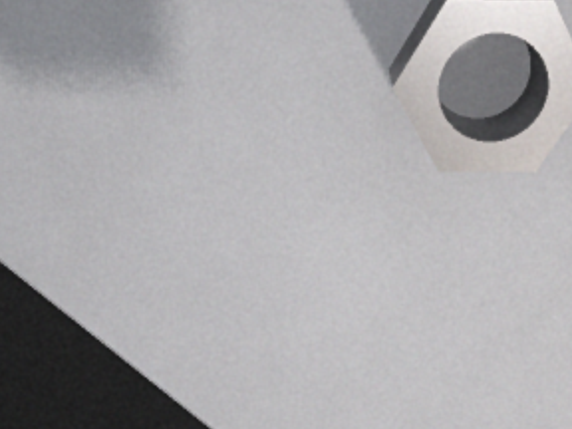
Q: What depth would a depth sensor at the camera report for the nut at (x=515, y=126)?
A) 0.901 m
B) 0.507 m
C) 0.160 m
D) 0.285 m
A: C
Q: depth of the spot at pixel (x=503, y=134)
A) 0.313 m
B) 0.159 m
A: B
Q: How far away from the viewer does the spot at pixel (x=82, y=151) sit?
A) 0.630 m
B) 0.181 m
C) 0.338 m
D) 0.097 m
A: B
Q: Give me the range from the camera to the spot at pixel (x=193, y=145).
A) 0.118 m
B) 0.077 m
C) 0.179 m
A: C
Q: How far off is the nut at (x=515, y=126) from the spot at pixel (x=82, y=151)?
A) 0.064 m
B) 0.090 m
C) 0.046 m
D) 0.033 m
A: B
